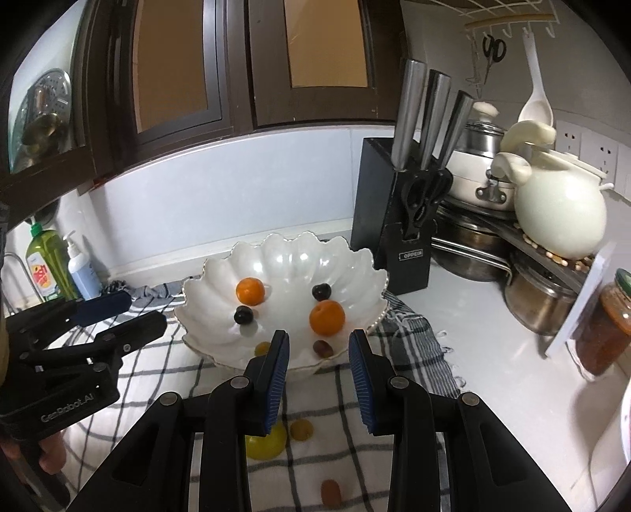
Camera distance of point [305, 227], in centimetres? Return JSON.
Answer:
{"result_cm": 48.2}
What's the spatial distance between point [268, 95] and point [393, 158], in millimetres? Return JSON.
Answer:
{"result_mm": 310}
